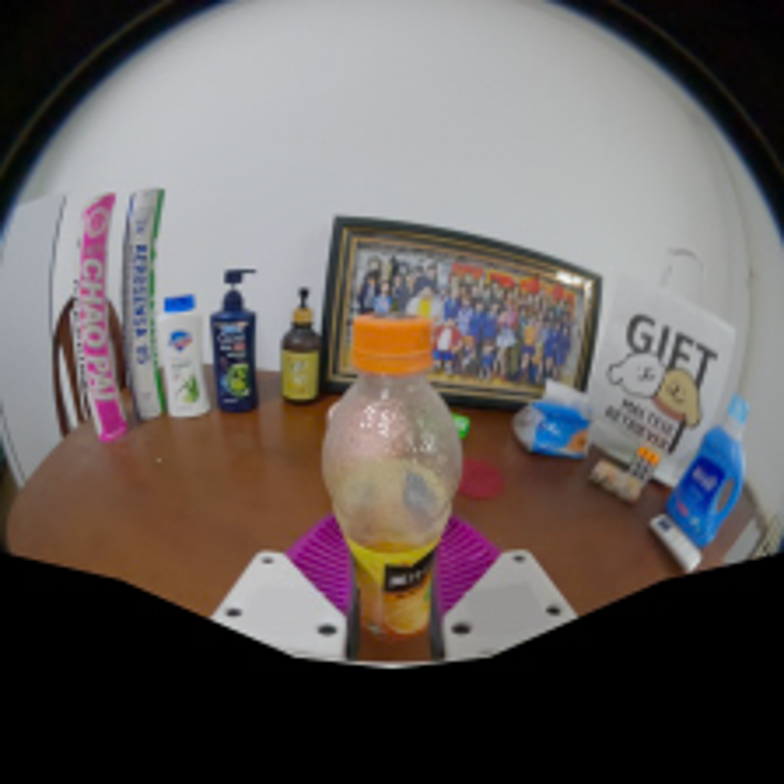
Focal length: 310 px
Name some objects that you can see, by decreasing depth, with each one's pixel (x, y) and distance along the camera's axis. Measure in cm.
framed group photo: [505, 320]; 60.3 cm
blue tissue pack: [547, 428]; 48.6 cm
dark blue pump bottle: [232, 330]; 42.7 cm
red round coaster: [481, 481]; 41.4 cm
white bottle with blue cap: [180, 330]; 38.7 cm

